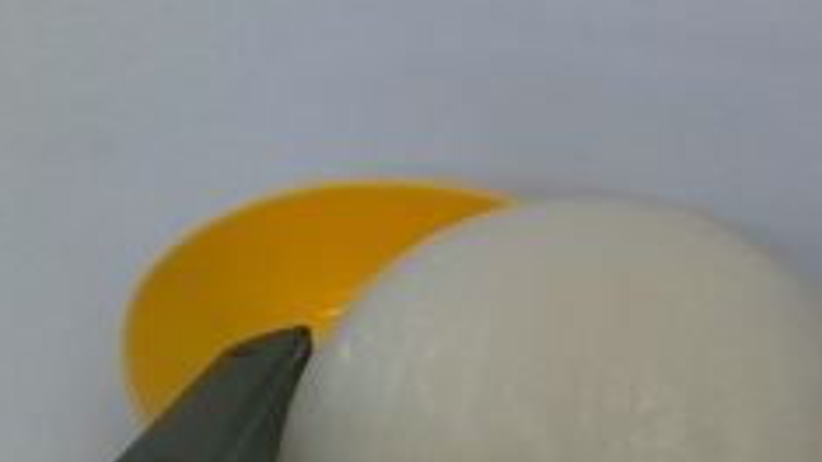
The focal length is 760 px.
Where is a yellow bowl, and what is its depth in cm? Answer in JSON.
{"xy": [271, 267], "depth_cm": 16.9}
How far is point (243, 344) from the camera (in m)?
0.092
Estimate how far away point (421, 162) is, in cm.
23.0
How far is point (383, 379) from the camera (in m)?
0.075
